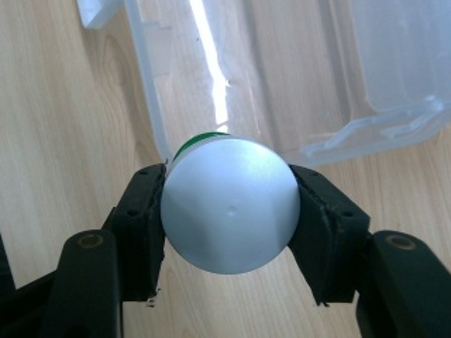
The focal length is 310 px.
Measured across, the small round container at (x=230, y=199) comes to 4 cm.
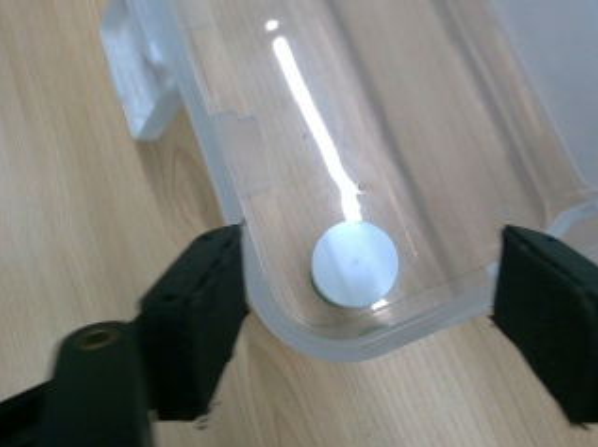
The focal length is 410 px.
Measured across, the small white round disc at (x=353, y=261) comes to 4 cm.
